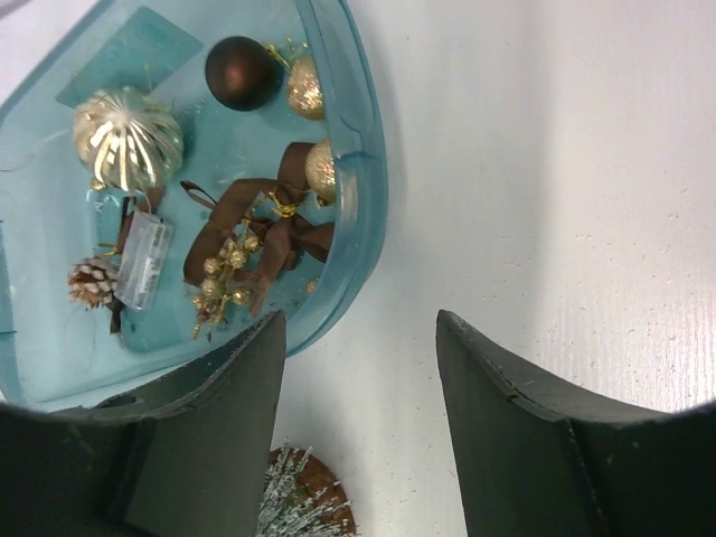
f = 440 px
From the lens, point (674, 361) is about 19.8 centimetres away.
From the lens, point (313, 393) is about 29.5 centimetres away.
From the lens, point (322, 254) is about 27.2 centimetres away.
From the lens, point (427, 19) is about 26.7 centimetres away.
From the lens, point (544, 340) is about 22.6 centimetres away.
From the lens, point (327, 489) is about 27.7 centimetres away.
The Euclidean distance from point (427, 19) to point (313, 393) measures 25.0 centimetres.
